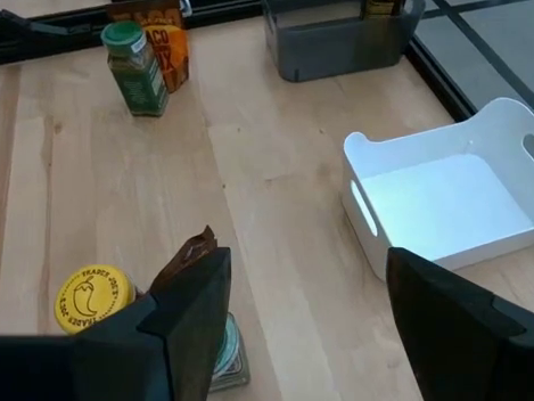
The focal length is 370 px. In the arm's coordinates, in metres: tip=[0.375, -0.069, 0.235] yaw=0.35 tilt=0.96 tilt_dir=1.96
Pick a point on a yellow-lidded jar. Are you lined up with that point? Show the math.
Yellow-lidded jar: at (96, 293)
Spot straight below the gripper: (304, 382)
Offset right in the image ≈ -0.134 m
Offset up in the image ≈ 0.037 m
Image right, in the arm's axes = (cos(yaw), sin(yaw)) = (cos(0.35), sin(0.35)) = (0.939, 0.343)
Image up, in the arm's axes = (-sin(yaw), cos(yaw)) = (-0.343, 0.939)
Move = offset right × image right + offset up × image up = -0.134 × (0.939, 0.343) + 0.037 × (-0.343, 0.939) = (-0.139, -0.011) m
New position = tip + move = (0.375, -0.069) + (-0.139, -0.011) = (0.236, -0.080) m
Distance to move = √((-0.139)² + (-0.011)²) = 0.139 m
Lined up (within 0.02 m)? 0.139 ≥ 0.02, so no
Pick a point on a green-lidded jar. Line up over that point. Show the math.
Green-lidded jar: at (131, 58)
Spot straight below the gripper: (304, 382)
Offset right in the image ≈ -0.173 m
Offset up in the image ≈ 0.302 m
Image right, in the arm's axes = (cos(yaw), sin(yaw)) = (cos(0.35), sin(0.35)) = (0.939, 0.343)
Image up, in the arm's axes = (-sin(yaw), cos(yaw)) = (-0.343, 0.939)
Move = offset right × image right + offset up × image up = -0.173 × (0.939, 0.343) + 0.302 × (-0.343, 0.939) = (-0.266, 0.224) m
New position = tip + move = (0.375, -0.069) + (-0.266, 0.224) = (0.109, 0.155) m
Distance to move = √((-0.266)² + 0.224²) = 0.348 m
Lined up before moving (within 0.02 m)? 0.348 ≥ 0.02, so no
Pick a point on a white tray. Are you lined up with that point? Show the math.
White tray: at (460, 190)
Spot straight below the gripper: (304, 382)
Offset right in the image ≈ 0.179 m
Offset up in the image ≈ 0.186 m
Image right, in the arm's axes = (cos(yaw), sin(yaw)) = (cos(0.35), sin(0.35)) = (0.939, 0.343)
Image up, in the arm's axes = (-sin(yaw), cos(yaw)) = (-0.343, 0.939)
Move = offset right × image right + offset up × image up = 0.179 × (0.939, 0.343) + 0.186 × (-0.343, 0.939) = (0.104, 0.236) m
New position = tip + move = (0.375, -0.069) + (0.104, 0.236) = (0.479, 0.167) m
Distance to move = √(0.104² + 0.236²) = 0.258 m
Lined up (within 0.02 m)? 0.258 ≥ 0.02, so no
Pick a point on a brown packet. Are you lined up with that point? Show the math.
Brown packet: at (154, 11)
Spot straight below the gripper: (304, 382)
Offset right in the image ≈ -0.151 m
Offset up in the image ≈ 0.355 m
Image right, in the arm's axes = (cos(yaw), sin(yaw)) = (cos(0.35), sin(0.35)) = (0.939, 0.343)
Image up, in the arm's axes = (-sin(yaw), cos(yaw)) = (-0.343, 0.939)
Move = offset right × image right + offset up × image up = -0.151 × (0.939, 0.343) + 0.355 × (-0.343, 0.939) = (-0.264, 0.282) m
New position = tip + move = (0.375, -0.069) + (-0.264, 0.282) = (0.111, 0.213) m
Distance to move = √((-0.264)² + 0.282²) = 0.386 m
Lined up (within 0.02 m)? 0.386 ≥ 0.02, so no
